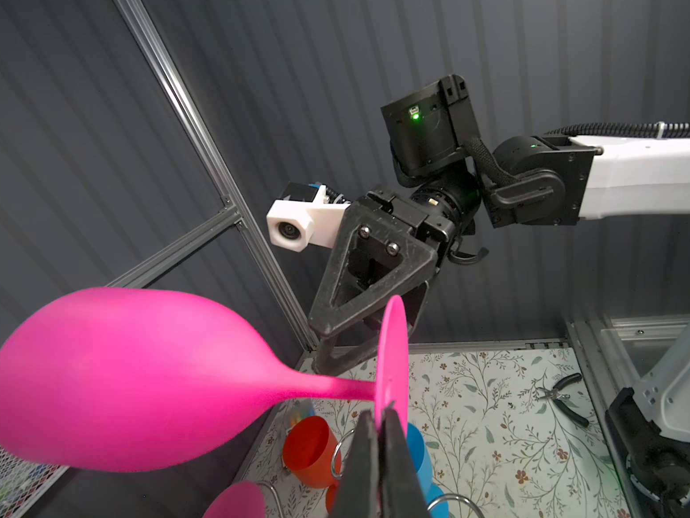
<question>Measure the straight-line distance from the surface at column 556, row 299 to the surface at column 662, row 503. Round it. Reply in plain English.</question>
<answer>The distance is about 38 cm.</answer>
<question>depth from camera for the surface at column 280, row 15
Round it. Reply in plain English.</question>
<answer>Its depth is about 55 cm.</answer>
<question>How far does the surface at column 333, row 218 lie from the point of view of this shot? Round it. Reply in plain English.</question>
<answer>It's roughly 24 cm from the lens.</answer>
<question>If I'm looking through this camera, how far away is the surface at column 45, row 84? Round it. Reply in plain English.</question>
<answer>It's about 52 cm away.</answer>
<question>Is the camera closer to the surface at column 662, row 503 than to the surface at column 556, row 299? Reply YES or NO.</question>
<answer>YES</answer>
